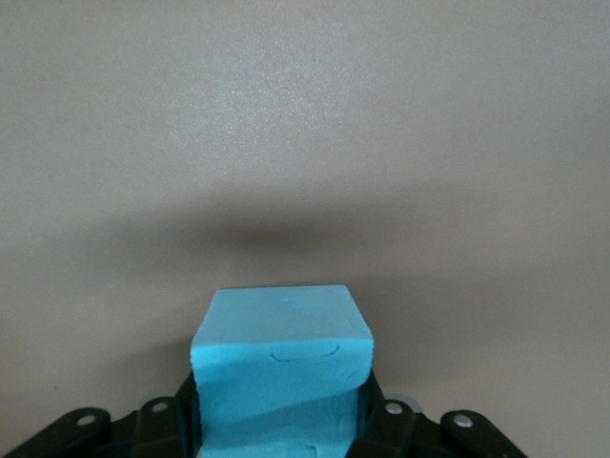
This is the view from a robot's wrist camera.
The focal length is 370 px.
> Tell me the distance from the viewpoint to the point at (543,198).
18.3 centimetres
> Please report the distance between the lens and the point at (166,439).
9.2 centimetres
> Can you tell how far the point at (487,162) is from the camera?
17.7 centimetres
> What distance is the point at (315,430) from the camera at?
13.0 centimetres
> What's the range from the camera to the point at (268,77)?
16.0 centimetres
